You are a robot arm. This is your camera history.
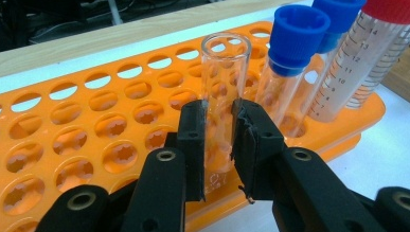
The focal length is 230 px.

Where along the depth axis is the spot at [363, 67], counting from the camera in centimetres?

about 10.1 centimetres

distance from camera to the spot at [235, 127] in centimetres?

about 8.2 centimetres

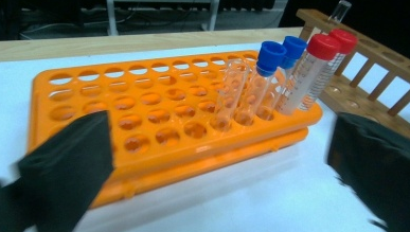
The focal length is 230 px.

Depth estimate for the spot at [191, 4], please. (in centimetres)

about 213.1 centimetres

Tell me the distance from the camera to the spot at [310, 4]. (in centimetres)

about 130.4 centimetres

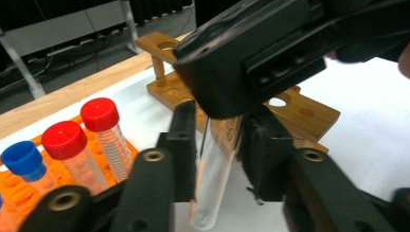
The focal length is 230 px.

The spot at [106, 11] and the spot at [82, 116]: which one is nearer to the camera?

the spot at [82, 116]

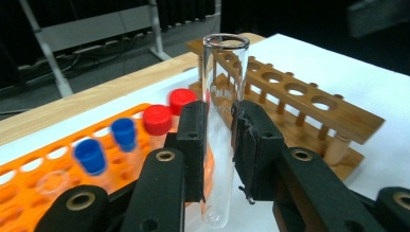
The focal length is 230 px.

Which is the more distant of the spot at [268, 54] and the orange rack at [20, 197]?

the spot at [268, 54]

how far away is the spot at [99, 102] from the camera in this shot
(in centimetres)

about 39.5 centimetres

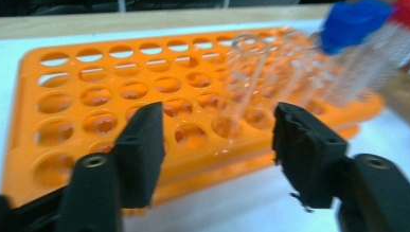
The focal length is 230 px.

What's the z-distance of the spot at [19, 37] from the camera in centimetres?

about 27.5 centimetres

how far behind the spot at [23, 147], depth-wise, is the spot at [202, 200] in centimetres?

about 4.5 centimetres

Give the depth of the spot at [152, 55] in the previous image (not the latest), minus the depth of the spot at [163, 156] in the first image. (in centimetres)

182.3 centimetres

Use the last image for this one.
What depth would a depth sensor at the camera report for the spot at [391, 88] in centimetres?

about 25.3 centimetres

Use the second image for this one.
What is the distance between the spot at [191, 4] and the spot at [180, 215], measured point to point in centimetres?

about 225.4 centimetres

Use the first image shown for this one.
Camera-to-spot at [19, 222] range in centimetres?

about 9.5 centimetres

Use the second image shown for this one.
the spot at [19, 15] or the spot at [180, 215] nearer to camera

the spot at [180, 215]

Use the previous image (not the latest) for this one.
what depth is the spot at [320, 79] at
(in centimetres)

about 40.0 centimetres

